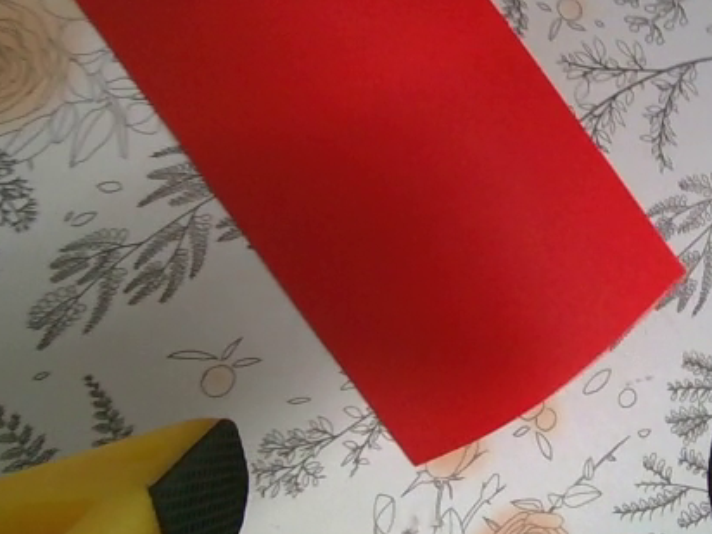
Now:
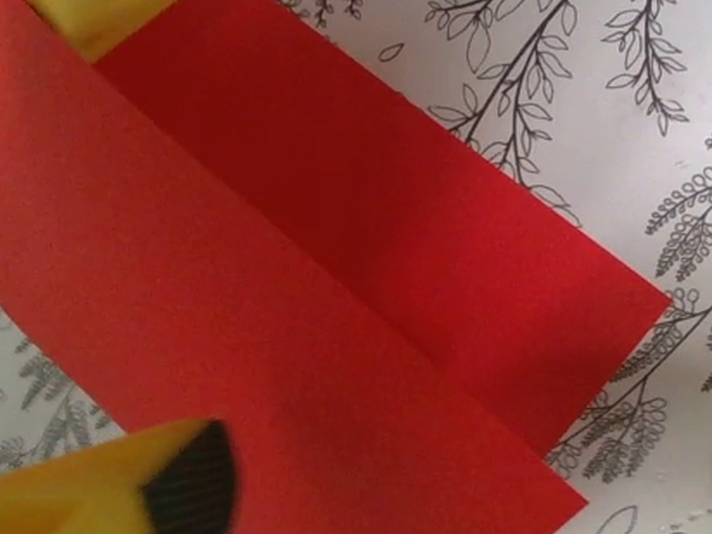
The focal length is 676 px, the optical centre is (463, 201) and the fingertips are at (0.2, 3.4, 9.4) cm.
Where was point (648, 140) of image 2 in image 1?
[654, 172]
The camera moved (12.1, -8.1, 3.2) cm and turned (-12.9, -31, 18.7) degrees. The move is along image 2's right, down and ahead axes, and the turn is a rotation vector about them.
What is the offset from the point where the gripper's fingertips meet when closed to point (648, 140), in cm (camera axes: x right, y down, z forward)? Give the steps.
Same point in image 1: (654, 172)
Lens distortion: small
With the camera's turn undone = (654, 172) rotated by (12.9, 31, -18.7) degrees = (1140, -200)
Disparity in x = 1140 - 648 = 492 px
Pixels from centre = 1140 - 463 = 677 px
Depth = (focal length × move right - pixels from centre × move ahead) / disparity = (676 × 12.1 - 677 × 3.2) / 492 = (8179.6 - 2166.4) / 492 = 6013.2 / 492 = 12.2 cm
Right of the camera = (x - centre x) × depth / focal length = (648 - 463) × 12.2 / 676 = 3.3 cm
Down from the camera = (y - centre y) × depth / focal length = (140 - 201) × 12.2 / 676 = -1.1 cm
Offset = (right, down, depth) - fingertips = (3.3, -1.1, 12.2) - (0.2, 3.4, 9.4) = (3.1, -4.5, 2.8) cm
Between the fingers? no
